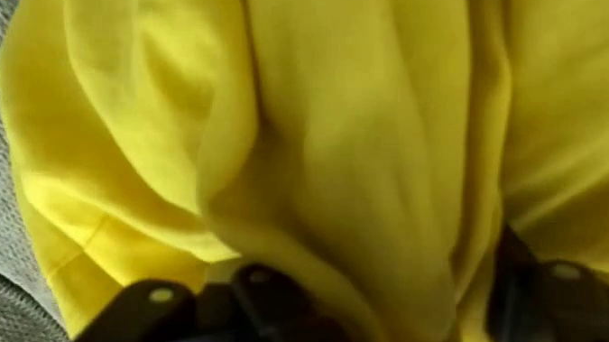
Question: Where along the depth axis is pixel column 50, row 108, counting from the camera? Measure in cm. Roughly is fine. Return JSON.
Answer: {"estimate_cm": 16}

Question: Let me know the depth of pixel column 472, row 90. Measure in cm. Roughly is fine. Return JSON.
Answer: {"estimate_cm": 14}

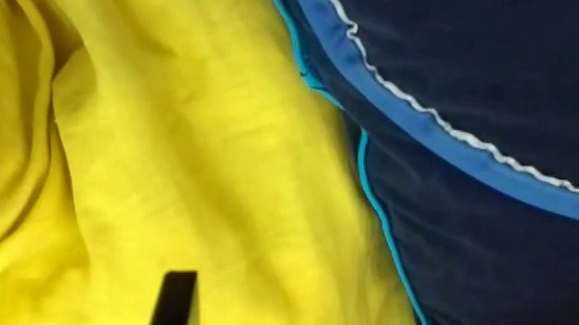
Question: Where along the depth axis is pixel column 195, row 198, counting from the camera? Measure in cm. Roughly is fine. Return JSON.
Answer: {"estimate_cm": 34}

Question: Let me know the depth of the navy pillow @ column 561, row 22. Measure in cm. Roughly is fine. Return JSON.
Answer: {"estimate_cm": 24}

